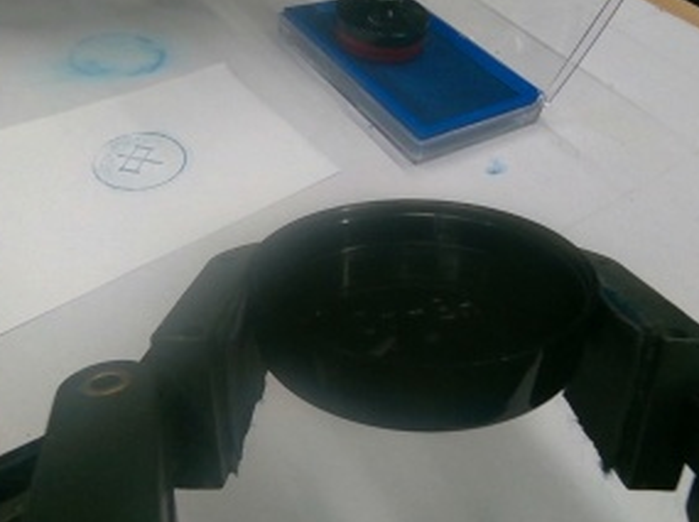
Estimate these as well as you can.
Looking through the camera, the stamp near (143, 158) is about 24 centimeters away.
Looking through the camera, the paper near (77, 192) is about 22 centimeters away.
The width across the stamp near (143, 158) works out to 4 centimeters.
